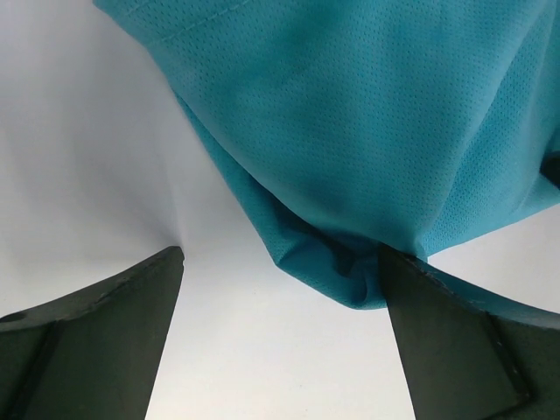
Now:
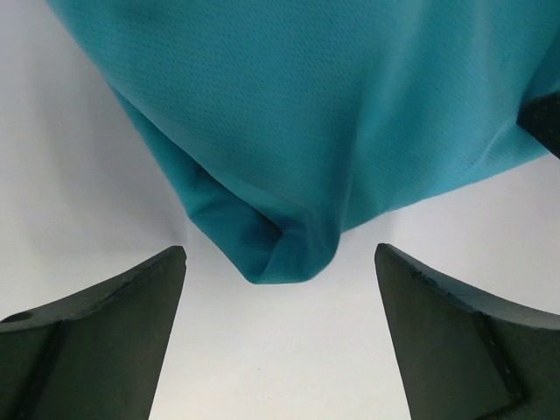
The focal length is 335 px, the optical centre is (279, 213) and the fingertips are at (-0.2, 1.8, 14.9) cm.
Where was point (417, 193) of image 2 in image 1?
[473, 232]
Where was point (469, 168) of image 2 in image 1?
[512, 212]
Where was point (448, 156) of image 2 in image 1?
[500, 203]
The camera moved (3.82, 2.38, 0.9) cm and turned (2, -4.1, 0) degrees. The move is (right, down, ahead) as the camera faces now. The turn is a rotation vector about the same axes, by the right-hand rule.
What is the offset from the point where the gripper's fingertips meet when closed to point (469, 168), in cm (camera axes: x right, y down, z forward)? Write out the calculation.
Same point in image 1: (512, 212)
Lens distortion: small
Corrected for the turn = (512, 212) rotated by (-2, 4.1, 0) degrees = (550, 224)
Shift in x = 550 - 469 = 81 px
Pixels from centre = 550 - 279 = 271 px
Depth = (focal length * move right - pixels from centre * move ahead) / shift = (335 * 3.82 - 271 * 0.9) / 81 = (1279.7 - 243.9) / 81 = 1035.8 / 81 = 12.8 cm
Right of the camera = (x - centre x) * depth / focal length = (469 - 279) * 12.8 / 335 = 7.3 cm
Down from the camera = (y - centre y) * depth / focal length = (168 - 213) * 12.8 / 335 = -1.7 cm
Offset = (right, down, depth) - fingertips = (7.3, -1.7, 12.8) - (-0.2, 1.8, 14.9) = (7.5, -3.5, -2.1) cm
Between the fingers? no
